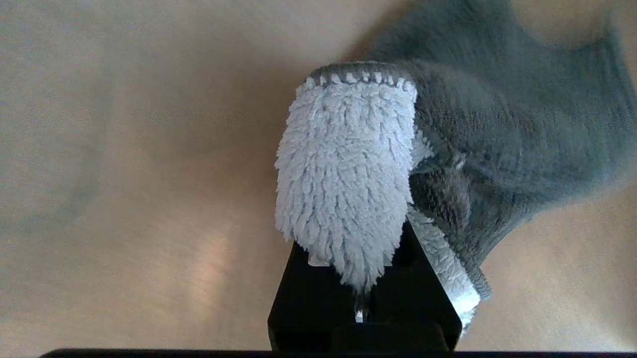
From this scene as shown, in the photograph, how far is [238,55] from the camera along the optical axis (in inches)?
6.19

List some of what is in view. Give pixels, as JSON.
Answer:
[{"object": "fluffy cloth", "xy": [348, 164]}]
